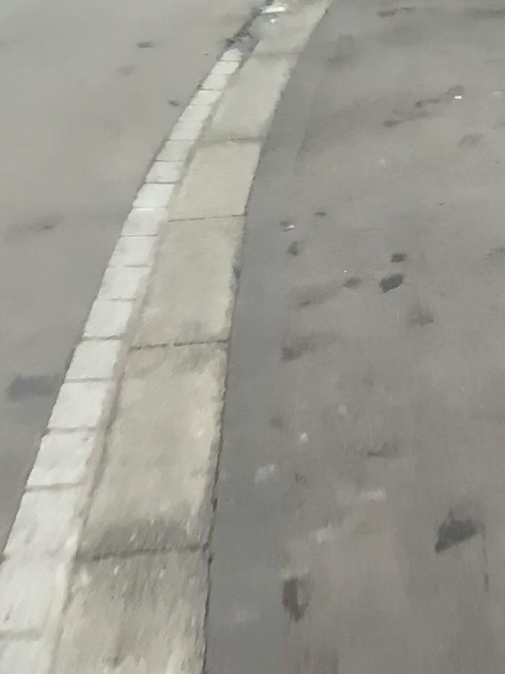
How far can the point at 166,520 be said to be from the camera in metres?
2.15

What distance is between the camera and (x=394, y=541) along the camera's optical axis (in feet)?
6.69

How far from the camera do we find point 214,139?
4.14m

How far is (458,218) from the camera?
3.33 meters

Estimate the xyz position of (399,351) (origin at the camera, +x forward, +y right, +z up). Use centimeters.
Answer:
(265, 35, -3)

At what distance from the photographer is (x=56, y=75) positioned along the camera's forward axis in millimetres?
4982

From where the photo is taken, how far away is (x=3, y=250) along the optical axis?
3412 millimetres

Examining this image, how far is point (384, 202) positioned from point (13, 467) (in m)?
1.57

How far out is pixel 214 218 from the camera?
11.4 feet

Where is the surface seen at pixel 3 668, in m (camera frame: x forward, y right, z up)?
(1.89, -0.42, -0.56)

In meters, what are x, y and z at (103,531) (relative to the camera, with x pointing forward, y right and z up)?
(2.15, -0.29, -0.37)

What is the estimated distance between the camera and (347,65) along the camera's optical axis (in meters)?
4.83

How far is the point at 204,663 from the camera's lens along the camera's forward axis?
5.95 feet

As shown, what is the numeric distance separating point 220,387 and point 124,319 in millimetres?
499
